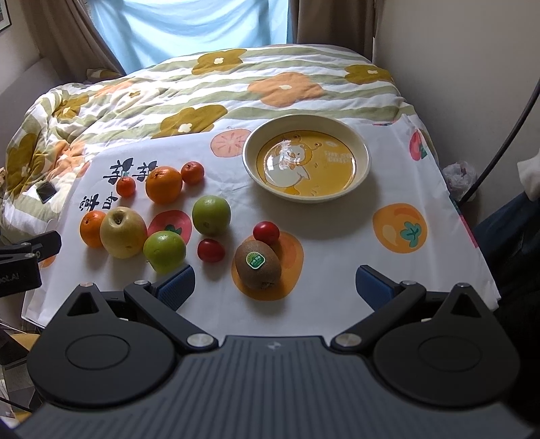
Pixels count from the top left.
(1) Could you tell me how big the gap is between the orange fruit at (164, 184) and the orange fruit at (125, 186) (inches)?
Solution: 2.0
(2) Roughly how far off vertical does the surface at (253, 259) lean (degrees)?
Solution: 84
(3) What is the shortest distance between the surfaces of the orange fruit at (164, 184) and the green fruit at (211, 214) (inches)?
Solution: 2.4
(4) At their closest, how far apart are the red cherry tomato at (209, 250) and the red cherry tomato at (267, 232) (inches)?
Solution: 1.6
